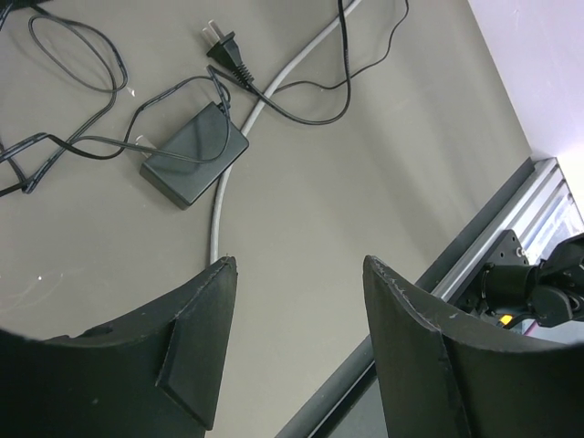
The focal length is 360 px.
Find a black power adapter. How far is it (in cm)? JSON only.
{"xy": [181, 180], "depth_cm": 25.4}
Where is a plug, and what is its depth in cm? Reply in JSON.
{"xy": [224, 52], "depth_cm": 29.8}
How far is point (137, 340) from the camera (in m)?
0.06
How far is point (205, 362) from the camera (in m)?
0.10
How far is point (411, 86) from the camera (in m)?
0.44
